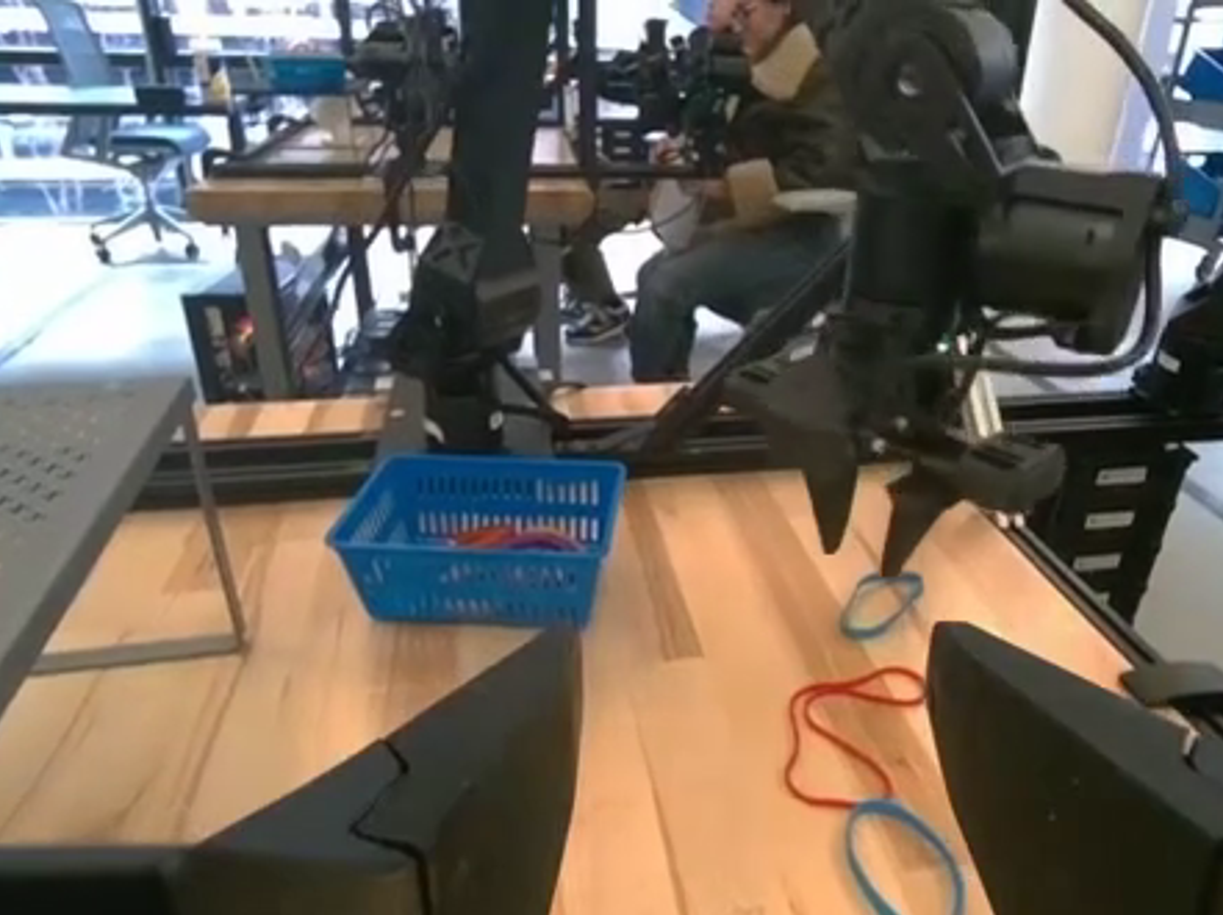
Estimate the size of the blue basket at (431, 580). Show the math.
Physical size ≈ 15.9 cm
Opposite edges: (328, 535), (608, 545)
Size in the image = √((608 - 328)² + (545 - 535)²) = 280 px
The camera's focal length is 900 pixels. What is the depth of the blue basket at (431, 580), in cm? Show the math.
Depth = focal length × physical size / size in the image = 900 × 15.9 / 280 = 51.1 cm
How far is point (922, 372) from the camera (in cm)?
43.1
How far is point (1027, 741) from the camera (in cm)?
8.2
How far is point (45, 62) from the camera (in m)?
3.39
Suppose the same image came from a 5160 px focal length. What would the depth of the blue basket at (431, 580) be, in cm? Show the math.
Depth = focal length × physical size / size in the image = 5160 × 15.9 / 280 = 293.0 cm
